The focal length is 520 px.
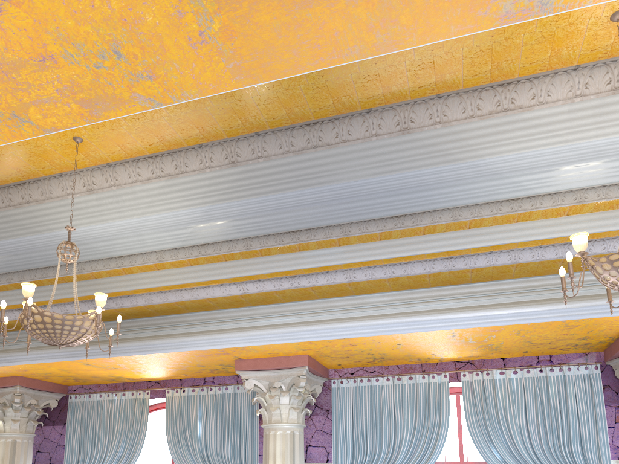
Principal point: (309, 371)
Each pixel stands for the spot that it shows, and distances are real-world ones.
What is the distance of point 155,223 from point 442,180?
121 inches

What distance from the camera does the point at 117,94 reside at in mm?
2070

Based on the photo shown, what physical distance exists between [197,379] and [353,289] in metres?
3.58

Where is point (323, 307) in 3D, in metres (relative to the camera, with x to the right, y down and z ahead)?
(0.17, -0.78, 6.32)

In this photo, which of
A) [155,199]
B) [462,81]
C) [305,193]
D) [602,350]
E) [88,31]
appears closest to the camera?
[88,31]

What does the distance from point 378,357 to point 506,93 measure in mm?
3487

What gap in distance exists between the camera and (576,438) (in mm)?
6577

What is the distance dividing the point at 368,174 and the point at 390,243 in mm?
767

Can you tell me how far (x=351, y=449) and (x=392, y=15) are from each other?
6125 mm

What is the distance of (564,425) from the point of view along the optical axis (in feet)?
21.7

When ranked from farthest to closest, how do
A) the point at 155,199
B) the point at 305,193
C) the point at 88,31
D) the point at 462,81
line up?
the point at 155,199 → the point at 305,193 → the point at 462,81 → the point at 88,31

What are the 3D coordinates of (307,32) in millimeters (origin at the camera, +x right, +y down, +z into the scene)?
(-5, -1166, 1781)

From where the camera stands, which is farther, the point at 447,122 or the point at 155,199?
the point at 155,199

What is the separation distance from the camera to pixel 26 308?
4316mm

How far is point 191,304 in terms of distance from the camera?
21.2 ft

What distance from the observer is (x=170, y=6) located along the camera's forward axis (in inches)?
66.1

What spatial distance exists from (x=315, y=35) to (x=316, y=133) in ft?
10.5

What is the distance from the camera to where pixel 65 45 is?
1.83 m

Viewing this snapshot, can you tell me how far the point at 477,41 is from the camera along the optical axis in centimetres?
392

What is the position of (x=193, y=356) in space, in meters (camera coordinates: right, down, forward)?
(-1.53, -0.20, 6.84)

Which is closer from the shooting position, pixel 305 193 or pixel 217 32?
pixel 217 32

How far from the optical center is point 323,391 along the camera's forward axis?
778 centimetres

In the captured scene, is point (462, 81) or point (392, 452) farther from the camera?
point (392, 452)
